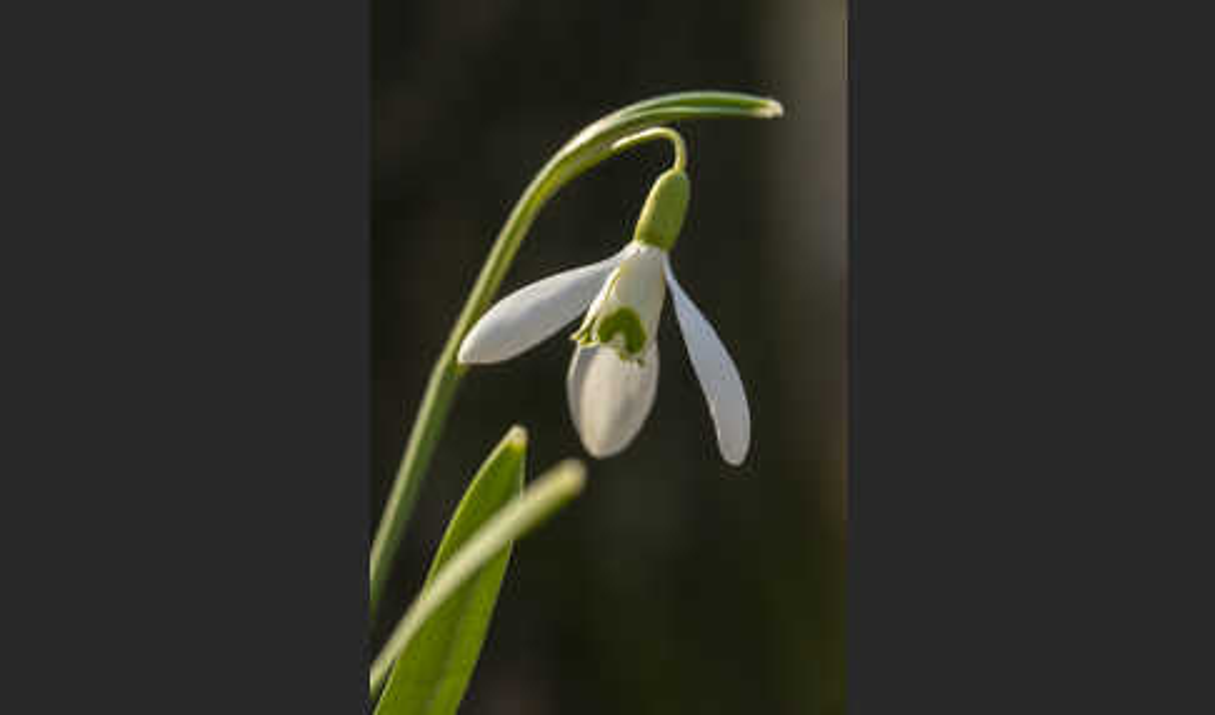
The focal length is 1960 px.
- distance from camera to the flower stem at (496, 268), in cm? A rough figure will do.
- ~22 cm
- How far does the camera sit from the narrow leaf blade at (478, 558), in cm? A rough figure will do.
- ~17 cm
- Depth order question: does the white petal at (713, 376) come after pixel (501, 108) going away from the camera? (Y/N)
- N
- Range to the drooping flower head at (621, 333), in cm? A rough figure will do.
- ~21 cm
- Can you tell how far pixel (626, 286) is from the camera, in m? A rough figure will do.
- ~0.21 m
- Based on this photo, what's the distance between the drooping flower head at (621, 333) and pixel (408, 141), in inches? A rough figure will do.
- ~3 in
